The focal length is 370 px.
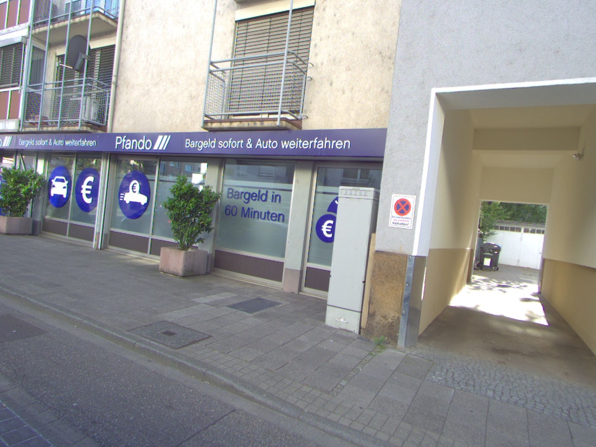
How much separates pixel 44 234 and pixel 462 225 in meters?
11.9

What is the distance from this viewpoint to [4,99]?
1156cm

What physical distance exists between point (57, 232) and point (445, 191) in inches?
423

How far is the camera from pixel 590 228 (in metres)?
6.30

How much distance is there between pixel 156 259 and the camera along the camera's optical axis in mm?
8906

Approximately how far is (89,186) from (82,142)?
1.28 m

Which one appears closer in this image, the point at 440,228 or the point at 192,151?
the point at 440,228

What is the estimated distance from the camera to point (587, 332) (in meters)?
5.90

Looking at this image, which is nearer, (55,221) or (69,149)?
(69,149)

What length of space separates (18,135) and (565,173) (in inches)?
620

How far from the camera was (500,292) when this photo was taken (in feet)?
38.2

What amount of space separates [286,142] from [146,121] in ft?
14.6

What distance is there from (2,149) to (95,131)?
449 cm

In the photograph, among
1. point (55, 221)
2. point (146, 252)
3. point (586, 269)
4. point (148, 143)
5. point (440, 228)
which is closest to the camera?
point (440, 228)

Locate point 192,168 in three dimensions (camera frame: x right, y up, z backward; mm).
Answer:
(-3164, 1581, -11203)

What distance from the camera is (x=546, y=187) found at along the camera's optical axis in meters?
12.5

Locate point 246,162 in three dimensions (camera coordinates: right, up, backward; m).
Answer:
(-1.17, 1.34, -8.52)

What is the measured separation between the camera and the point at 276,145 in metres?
6.70

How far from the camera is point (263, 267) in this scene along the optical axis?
738 centimetres

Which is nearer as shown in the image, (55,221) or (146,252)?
(146,252)

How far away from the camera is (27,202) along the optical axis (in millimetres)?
11034

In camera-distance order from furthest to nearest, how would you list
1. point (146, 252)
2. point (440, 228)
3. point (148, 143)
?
point (146, 252)
point (148, 143)
point (440, 228)

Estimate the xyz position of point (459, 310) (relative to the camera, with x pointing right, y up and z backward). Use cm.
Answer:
(334, -173, -746)
